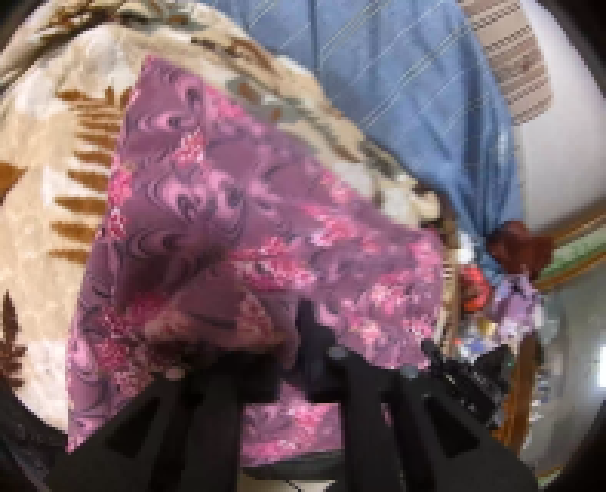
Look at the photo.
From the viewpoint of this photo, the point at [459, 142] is 41 cm away.
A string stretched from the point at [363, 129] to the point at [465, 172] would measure 34 cm.
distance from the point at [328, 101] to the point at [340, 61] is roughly 8 cm
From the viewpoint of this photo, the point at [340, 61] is 30 cm away.
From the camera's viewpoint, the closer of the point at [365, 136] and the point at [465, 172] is the point at [365, 136].
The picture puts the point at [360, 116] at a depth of 38 cm.
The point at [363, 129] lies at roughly 39 cm from the camera.
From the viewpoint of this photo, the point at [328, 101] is 35 cm away.
